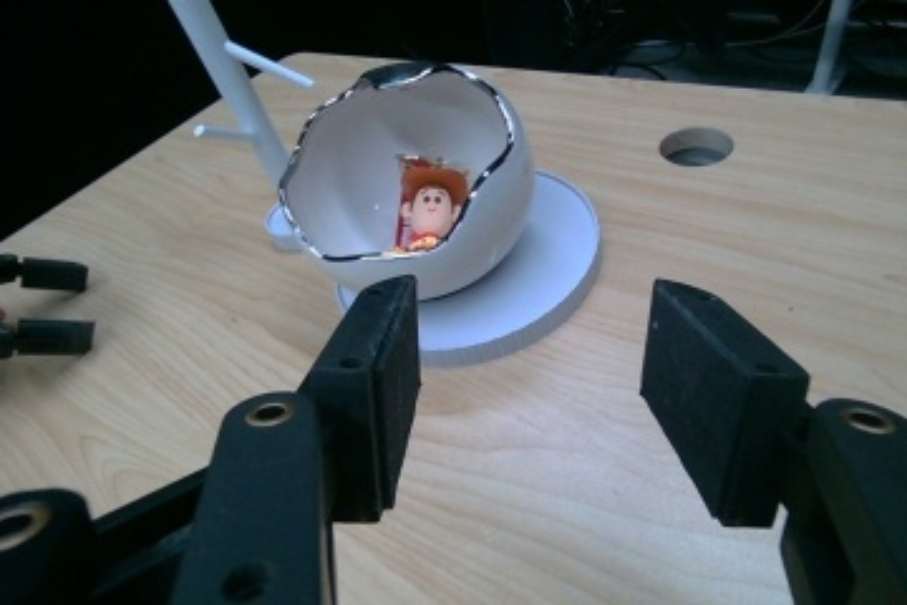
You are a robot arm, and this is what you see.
Ignore everything else; how wide is the bowl at (419, 119)? Roughly is fine. Say it as you would aloud.
Five inches
